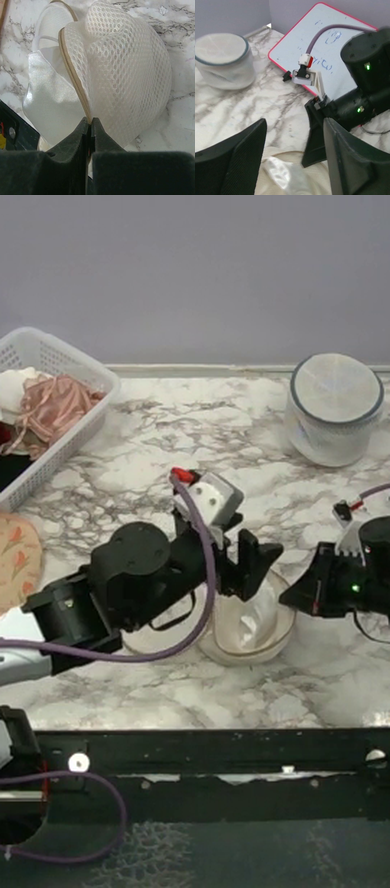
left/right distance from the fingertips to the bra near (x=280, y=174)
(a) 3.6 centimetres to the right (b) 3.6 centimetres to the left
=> b
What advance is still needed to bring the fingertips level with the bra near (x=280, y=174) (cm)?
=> 2.2 centimetres
